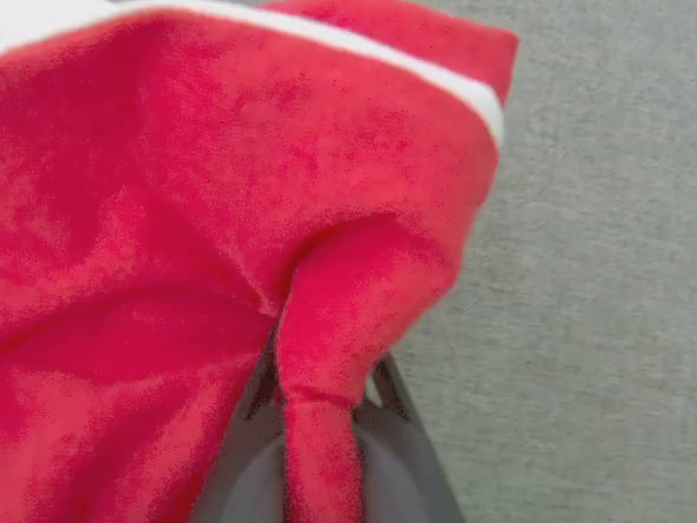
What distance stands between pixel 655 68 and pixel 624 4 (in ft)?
0.080

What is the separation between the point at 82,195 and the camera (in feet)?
0.398

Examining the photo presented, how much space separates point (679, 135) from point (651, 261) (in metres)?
0.044

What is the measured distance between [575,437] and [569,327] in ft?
0.094

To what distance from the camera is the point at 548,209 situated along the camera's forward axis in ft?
0.535

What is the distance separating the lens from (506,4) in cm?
18.2

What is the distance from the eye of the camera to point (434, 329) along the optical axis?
0.145 metres

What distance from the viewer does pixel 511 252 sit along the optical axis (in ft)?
0.513

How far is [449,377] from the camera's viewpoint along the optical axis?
0.468 ft

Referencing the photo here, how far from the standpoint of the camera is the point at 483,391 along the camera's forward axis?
0.472 feet

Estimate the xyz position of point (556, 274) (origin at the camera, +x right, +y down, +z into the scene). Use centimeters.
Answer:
(5.6, 0.4, 15.8)

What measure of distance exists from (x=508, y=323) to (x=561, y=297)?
1.8cm

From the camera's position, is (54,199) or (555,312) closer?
(54,199)

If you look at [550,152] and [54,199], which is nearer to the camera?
[54,199]

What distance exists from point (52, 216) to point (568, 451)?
0.135m

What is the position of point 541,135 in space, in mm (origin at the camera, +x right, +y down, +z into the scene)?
(55, -36, 170)

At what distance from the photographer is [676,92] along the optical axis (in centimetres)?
18.7

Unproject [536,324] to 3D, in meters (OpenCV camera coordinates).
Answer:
(0.049, 0.017, 0.152)

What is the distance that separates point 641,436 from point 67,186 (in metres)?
0.152

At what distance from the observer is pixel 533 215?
6.34 inches
